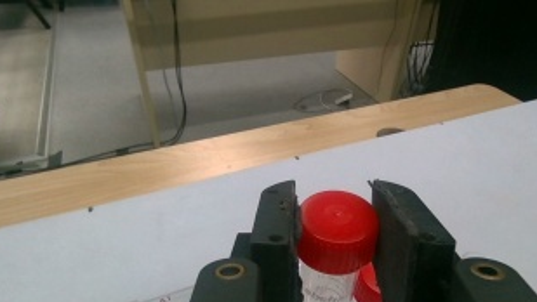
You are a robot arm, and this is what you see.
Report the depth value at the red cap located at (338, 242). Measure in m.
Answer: about 0.095 m
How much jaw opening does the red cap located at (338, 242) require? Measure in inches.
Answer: about 0.8 in
